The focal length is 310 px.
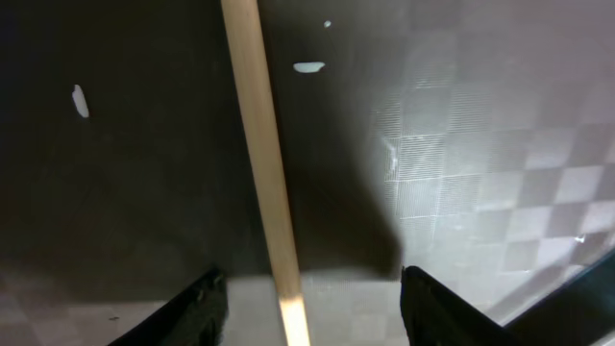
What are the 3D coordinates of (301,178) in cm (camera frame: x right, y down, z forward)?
(-0.2, 0.1, 8.3)

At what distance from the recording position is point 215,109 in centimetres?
7.5

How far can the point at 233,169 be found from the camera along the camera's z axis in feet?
0.266

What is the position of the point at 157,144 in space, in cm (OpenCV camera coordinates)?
(-3.8, -0.7, 7.7)

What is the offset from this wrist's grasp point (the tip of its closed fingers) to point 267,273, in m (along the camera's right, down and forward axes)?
(-0.012, -0.003, 0.000)

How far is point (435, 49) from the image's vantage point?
74 mm

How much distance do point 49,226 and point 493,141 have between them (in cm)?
12.2

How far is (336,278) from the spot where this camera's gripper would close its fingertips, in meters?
0.010

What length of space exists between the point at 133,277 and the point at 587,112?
136 millimetres

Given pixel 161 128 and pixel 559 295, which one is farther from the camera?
pixel 559 295

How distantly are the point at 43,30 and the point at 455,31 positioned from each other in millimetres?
90

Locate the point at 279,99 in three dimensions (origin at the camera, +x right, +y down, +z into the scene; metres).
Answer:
(-0.007, -0.018, 0.075)

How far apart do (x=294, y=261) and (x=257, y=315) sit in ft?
0.091

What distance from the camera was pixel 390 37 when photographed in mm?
72

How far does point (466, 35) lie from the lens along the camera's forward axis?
0.073 m

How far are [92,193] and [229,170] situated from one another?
0.117 ft

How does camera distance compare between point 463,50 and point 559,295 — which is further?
point 559,295

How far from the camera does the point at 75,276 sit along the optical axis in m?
0.089

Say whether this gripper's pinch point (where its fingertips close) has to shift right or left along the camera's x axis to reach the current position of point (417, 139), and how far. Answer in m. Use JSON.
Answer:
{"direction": "right", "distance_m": 0.029}

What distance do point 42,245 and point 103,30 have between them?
61mm

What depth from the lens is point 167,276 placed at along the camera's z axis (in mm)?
92

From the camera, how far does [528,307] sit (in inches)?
4.42

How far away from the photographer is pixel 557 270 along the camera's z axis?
0.106 metres

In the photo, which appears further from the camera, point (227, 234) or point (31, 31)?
point (227, 234)

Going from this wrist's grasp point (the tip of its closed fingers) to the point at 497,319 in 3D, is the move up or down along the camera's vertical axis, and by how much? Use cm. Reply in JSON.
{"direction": "down", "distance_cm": 2.0}
